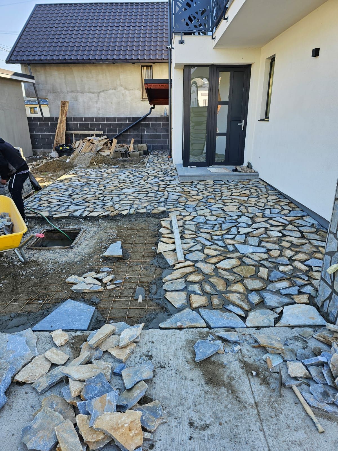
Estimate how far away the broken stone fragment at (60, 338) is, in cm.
252.0
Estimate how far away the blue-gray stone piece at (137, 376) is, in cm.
211.3
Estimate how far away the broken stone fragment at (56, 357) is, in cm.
230.5
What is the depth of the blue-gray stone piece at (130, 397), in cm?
193.9
